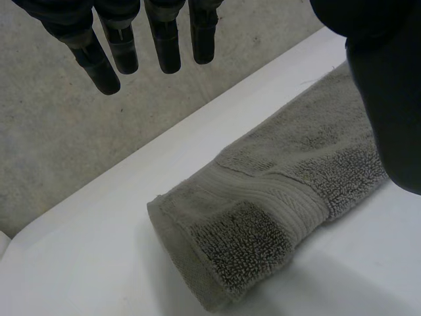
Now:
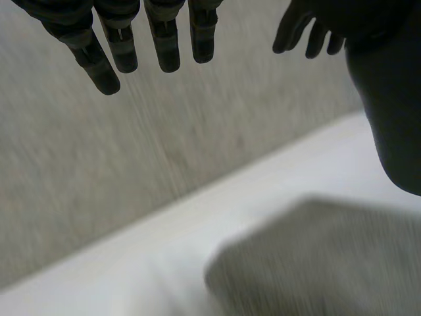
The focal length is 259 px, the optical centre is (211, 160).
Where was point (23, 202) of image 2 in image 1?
[79, 113]
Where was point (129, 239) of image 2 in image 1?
[176, 133]
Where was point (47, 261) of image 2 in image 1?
[110, 161]
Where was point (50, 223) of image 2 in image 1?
[106, 130]
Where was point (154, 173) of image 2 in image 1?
[184, 78]
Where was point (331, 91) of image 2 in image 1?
out of view
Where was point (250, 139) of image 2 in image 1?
[266, 37]
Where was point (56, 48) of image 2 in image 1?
out of view
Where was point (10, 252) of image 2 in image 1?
[79, 156]
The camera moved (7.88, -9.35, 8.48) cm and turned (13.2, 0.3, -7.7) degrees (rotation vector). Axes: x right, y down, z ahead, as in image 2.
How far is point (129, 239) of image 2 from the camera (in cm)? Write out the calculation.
Match in image 1: (176, 133)
Lens distortion: small
Corrected for the turn = (176, 133) rotated by (-13.2, -0.3, 7.7) degrees = (175, 188)
Disparity in y = 188 - 239 = -51 px
Pixels from centre = 188 - 160 = 28 px
Depth = (focal length * move down - pixels from centre * move ahead) / disparity = (259 * (-9.35) - 28 * 8.48) / (-51) = (-2421.65 - 237.44) / (-51) = -2659.09 / (-51) = 52.1 cm
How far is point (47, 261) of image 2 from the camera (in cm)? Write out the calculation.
Match in image 1: (110, 161)
Lens distortion: small
Corrected for the turn = (110, 161) rotated by (-13.2, -0.3, 7.7) degrees = (103, 207)
Disparity in x = 103 - 47 = 56 px
Pixels from centre = 103 - 211 = -108 px
Depth = (focal length * move right - pixels from centre * move ahead) / disparity = (259 * 7.88 - (-108) * 8.48) / 56 = (2040.92 - (-915.84)) / 56 = 2956.76 / 56 = 52.8 cm
